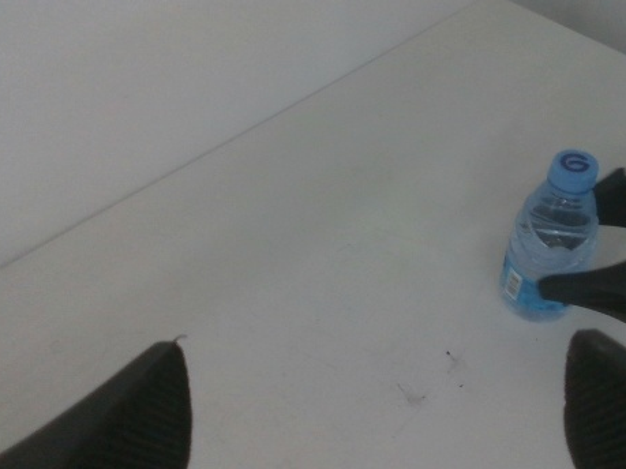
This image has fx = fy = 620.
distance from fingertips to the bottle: 0.357 m
